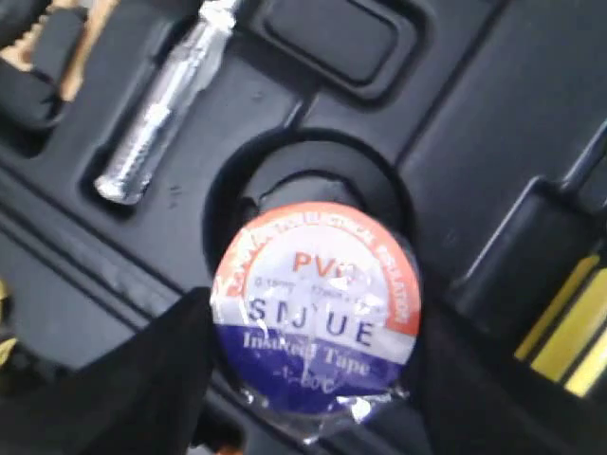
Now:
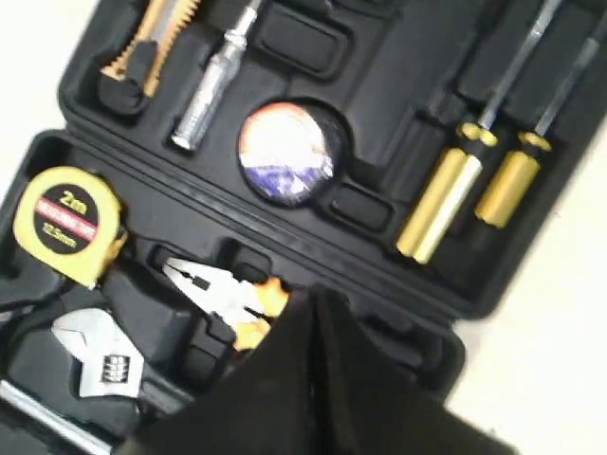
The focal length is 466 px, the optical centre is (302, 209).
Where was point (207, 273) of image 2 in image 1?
hidden
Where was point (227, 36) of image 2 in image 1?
[203, 11]
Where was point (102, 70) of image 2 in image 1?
[3, 53]
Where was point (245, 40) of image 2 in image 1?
[233, 18]
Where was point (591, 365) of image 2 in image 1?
out of view
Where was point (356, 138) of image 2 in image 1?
[417, 217]
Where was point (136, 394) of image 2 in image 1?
out of view
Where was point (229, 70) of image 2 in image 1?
[202, 70]
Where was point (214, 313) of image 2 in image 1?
out of view
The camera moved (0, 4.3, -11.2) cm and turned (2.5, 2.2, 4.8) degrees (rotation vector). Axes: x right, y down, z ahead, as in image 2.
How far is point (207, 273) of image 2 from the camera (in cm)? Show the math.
Same point in image 1: hidden, so can't triangulate
Depth by eye ~ 26.5 cm
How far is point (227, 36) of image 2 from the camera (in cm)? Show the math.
Same point in image 1: (203, 11)
Lens distortion: small
Corrected for the turn = (203, 11) rotated by (-2.5, -2.2, -4.8) degrees = (171, 42)
Parallax in x = 171 - 227 = -56 px
Pixels from centre = 171 - 302 = -131 px
Depth = (focal length * move right - pixels from centre * move ahead) / parallax = (466 * 0 - (-131) * (-11.2)) / (-56) = (0 - 1467.2) / (-56) = -1467.2 / (-56) = 26.2 cm
